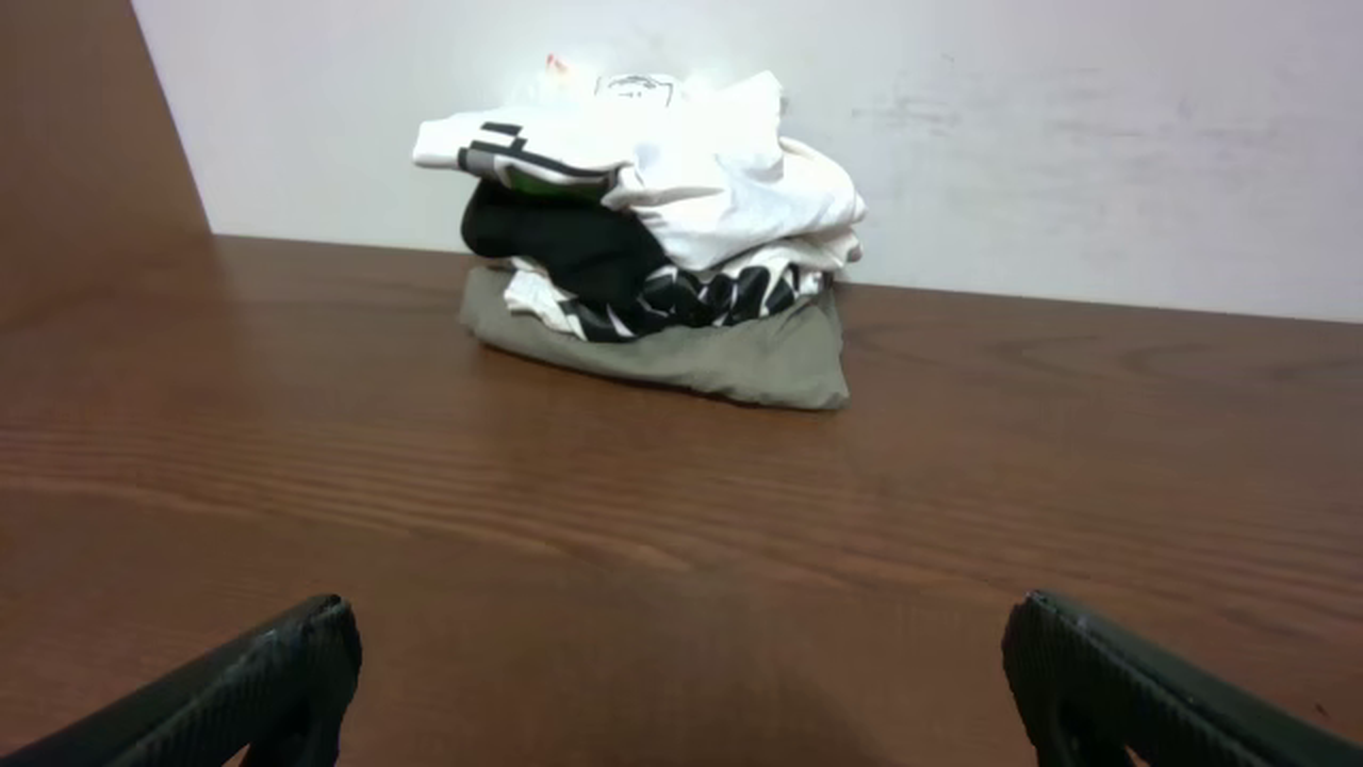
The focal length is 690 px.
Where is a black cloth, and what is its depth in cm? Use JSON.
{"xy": [599, 254], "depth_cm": 42.3}
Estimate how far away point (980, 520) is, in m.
0.359
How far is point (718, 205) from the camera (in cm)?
42.0
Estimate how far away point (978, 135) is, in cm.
53.3
